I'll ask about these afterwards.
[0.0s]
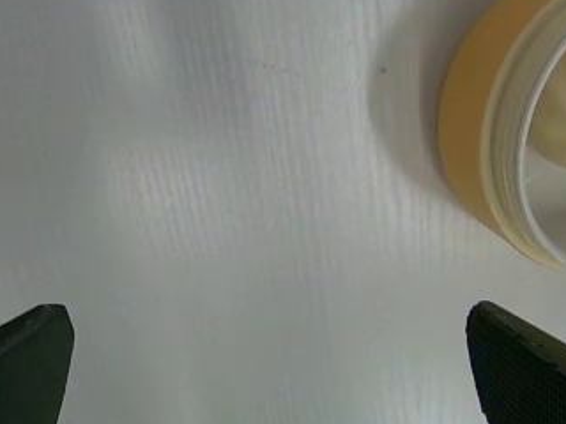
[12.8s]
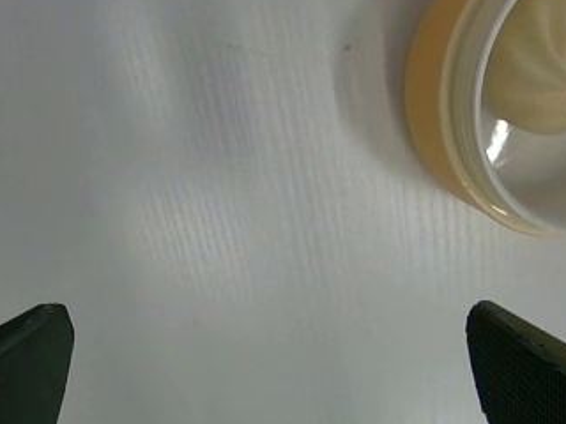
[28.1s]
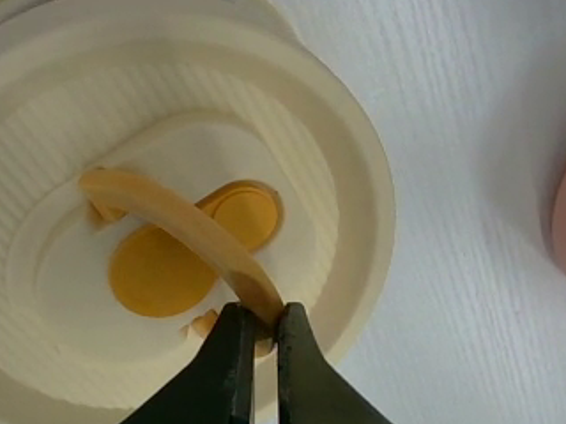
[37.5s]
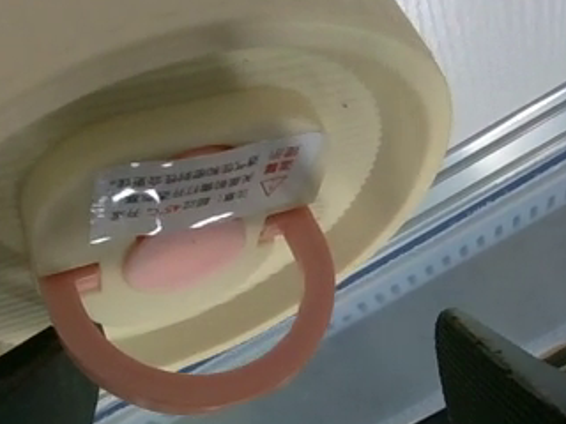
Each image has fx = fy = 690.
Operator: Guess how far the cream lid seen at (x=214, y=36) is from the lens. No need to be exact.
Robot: 9 cm
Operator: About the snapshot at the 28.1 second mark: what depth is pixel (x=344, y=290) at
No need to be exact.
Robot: 18 cm
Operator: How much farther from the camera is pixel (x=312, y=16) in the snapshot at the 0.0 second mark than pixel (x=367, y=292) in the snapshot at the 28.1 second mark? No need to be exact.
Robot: 7 cm
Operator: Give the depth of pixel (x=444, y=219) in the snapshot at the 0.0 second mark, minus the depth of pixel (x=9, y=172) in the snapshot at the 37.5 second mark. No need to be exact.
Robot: 20 cm
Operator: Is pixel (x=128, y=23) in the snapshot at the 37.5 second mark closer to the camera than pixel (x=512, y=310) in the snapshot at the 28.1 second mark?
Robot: Yep
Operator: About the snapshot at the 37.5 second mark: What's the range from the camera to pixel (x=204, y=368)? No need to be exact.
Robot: 36 cm
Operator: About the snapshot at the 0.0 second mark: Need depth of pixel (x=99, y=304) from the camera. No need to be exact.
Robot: 26 cm
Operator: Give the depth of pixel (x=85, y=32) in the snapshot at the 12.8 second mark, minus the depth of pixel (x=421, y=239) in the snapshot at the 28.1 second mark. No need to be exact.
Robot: -5 cm
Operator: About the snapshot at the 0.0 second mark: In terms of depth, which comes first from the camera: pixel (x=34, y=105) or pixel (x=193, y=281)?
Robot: Pixel (x=34, y=105)
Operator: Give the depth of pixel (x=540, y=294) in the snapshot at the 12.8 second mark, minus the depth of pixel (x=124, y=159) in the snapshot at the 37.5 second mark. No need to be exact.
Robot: 23 cm
